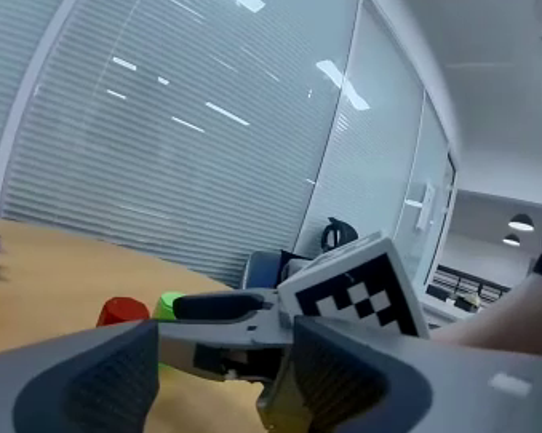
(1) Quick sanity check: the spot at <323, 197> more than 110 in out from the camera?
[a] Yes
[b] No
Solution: b
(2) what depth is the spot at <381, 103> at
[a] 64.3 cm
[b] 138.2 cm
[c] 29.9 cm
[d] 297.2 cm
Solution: b
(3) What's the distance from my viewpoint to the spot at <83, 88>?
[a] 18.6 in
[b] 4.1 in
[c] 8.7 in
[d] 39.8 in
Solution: a
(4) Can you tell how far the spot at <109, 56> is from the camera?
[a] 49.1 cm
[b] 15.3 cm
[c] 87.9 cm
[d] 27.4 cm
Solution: a
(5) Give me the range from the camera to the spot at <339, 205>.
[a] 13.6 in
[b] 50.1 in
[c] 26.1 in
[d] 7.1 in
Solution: b
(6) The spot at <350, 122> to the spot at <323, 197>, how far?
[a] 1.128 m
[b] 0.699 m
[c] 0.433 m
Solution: c
